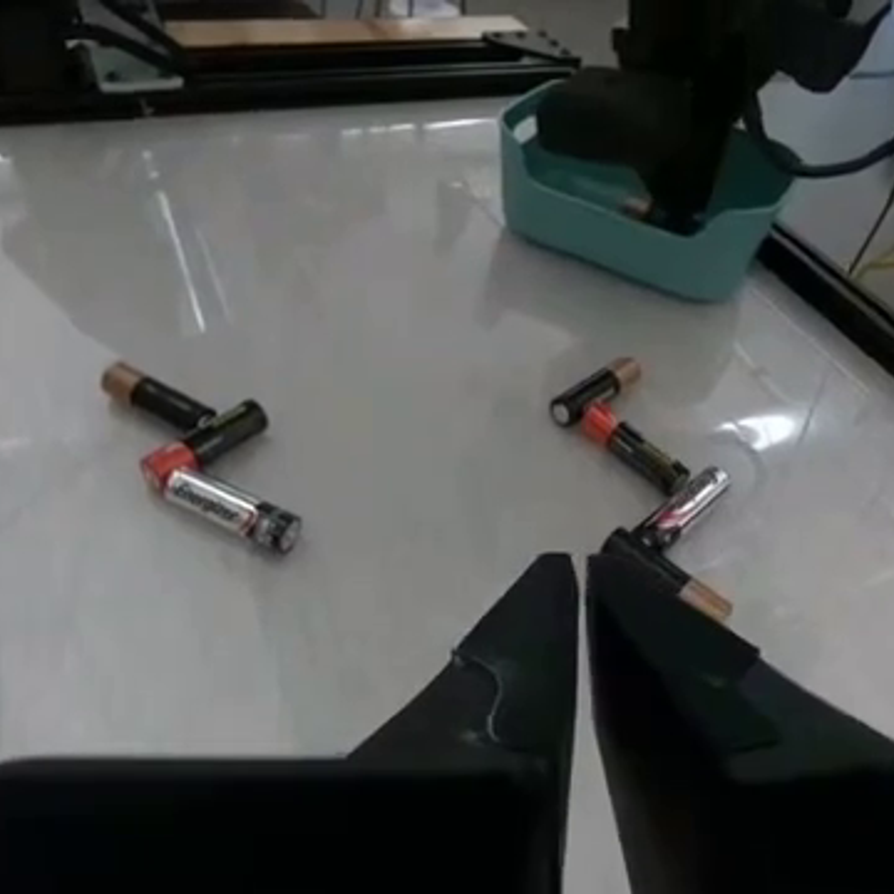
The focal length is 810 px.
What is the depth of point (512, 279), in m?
0.427
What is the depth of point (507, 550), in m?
0.295
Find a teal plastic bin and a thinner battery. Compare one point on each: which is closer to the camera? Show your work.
Teal plastic bin: at (587, 222), depth ~ 42.0 cm
Thinner battery: at (604, 430), depth ~ 33.4 cm
Compare the depths: 33.4 < 42.0
Closer: thinner battery
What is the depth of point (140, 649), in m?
0.249
